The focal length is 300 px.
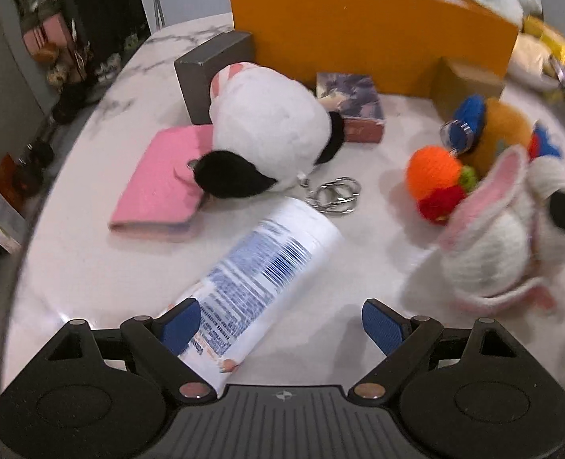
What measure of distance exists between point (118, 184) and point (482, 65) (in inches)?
14.54

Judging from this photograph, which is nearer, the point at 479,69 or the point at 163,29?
the point at 479,69

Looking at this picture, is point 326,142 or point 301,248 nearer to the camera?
point 301,248

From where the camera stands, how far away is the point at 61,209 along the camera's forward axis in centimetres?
22.4

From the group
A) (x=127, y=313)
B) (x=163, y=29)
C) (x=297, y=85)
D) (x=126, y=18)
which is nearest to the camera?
(x=127, y=313)

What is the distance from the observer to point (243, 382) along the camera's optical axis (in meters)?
0.140

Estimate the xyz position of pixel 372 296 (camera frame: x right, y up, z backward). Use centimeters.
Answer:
(5.1, -3.8, -16.2)

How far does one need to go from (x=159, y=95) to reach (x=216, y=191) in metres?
0.222

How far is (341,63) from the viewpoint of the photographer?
0.258 meters

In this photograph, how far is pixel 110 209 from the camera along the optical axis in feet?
0.709

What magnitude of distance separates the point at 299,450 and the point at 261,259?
115 millimetres

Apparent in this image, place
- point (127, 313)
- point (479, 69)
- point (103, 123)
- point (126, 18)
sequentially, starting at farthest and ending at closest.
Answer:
1. point (126, 18)
2. point (103, 123)
3. point (479, 69)
4. point (127, 313)

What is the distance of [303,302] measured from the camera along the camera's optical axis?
6.44 inches

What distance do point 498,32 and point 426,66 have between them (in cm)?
9.4

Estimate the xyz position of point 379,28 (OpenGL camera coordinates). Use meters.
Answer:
(0.088, 0.185, -0.219)

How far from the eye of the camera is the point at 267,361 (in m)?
0.146

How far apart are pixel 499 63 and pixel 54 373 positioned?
1.276ft

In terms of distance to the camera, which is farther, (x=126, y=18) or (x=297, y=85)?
(x=126, y=18)

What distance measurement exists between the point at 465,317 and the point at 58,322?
270 mm

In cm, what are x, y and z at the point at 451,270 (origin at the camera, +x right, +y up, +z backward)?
(8.9, -2.2, -14.0)

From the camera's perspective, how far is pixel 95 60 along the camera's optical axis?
2035 mm

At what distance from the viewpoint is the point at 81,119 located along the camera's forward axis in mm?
1735

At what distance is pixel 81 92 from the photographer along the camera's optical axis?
72.90 inches
